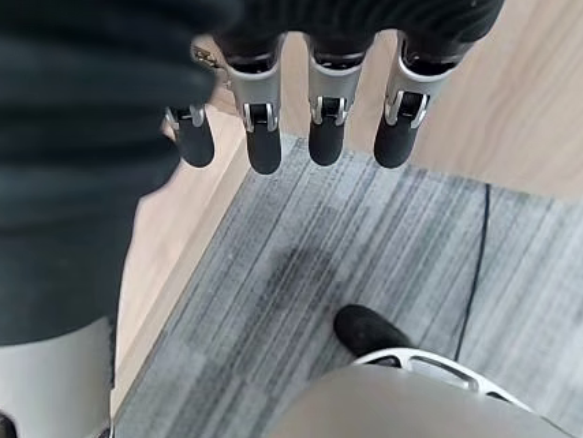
Query: How much distance lies between the spot at pixel (107, 393) and the spot at pixel (152, 367), point to point? Give it in centimetres.
Result: 57.1 cm
Query: Tell me which of the spot at pixel (152, 367) and the spot at pixel (107, 393) sits nearer to the lens.
Result: the spot at pixel (107, 393)
Query: How much distance separates the camera from the spot at pixel (238, 415)? Give it in centimetres.
Result: 57.3 cm
Query: Which is at less depth: the spot at pixel (473, 216) or the spot at pixel (101, 11)?
Result: the spot at pixel (101, 11)
Query: Is the spot at pixel (430, 347) at less than 20 cm from the camera?
Result: no
Query: How much distance separates the camera from the spot at pixel (219, 203)? Give it in centimetres.
Result: 60.6 cm
Query: How far does the spot at pixel (430, 347) sit from the spot at pixel (101, 11)? Give it in centimetres.
Result: 60.2 cm
Query: What's the length of the vector from the spot at pixel (219, 203) to the spot at pixel (473, 216)? Give it in centimetres.
Result: 34.2 cm
